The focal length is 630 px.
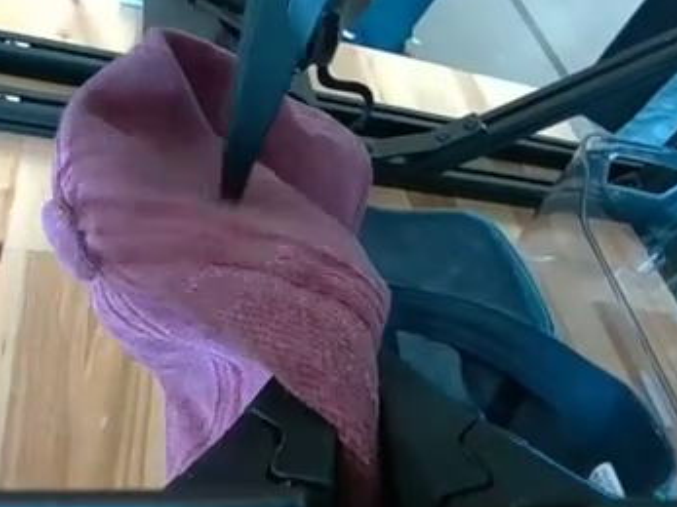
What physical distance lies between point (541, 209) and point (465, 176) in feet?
0.264

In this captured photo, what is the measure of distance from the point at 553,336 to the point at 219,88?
0.259 meters

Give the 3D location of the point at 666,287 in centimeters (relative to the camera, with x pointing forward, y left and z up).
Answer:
(53.4, -26.8, -2.8)

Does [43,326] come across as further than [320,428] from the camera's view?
Yes

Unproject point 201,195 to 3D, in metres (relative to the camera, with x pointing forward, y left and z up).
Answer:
(0.130, 0.028, 0.012)

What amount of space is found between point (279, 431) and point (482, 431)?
23mm

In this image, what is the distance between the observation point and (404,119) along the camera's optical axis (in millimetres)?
512

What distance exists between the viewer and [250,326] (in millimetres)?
99

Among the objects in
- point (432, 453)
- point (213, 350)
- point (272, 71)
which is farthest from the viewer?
point (272, 71)

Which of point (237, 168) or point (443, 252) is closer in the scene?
point (237, 168)

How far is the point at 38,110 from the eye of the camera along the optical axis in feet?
1.224

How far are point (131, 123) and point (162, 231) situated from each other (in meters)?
0.034

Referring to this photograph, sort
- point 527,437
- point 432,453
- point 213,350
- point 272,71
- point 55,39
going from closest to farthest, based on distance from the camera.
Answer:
point 432,453, point 213,350, point 272,71, point 527,437, point 55,39

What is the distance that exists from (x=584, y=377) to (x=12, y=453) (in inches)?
11.31

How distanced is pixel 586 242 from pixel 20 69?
0.446m

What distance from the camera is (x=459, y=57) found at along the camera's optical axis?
2433 millimetres

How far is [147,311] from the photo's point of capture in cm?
10.6

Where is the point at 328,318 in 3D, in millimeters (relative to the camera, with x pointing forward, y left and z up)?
(101, 2, -10)

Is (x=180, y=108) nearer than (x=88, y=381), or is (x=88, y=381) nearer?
(x=180, y=108)

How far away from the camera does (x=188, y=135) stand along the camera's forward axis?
145mm

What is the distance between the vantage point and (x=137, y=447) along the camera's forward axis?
283 millimetres

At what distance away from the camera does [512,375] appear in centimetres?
37.9

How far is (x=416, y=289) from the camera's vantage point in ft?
1.284
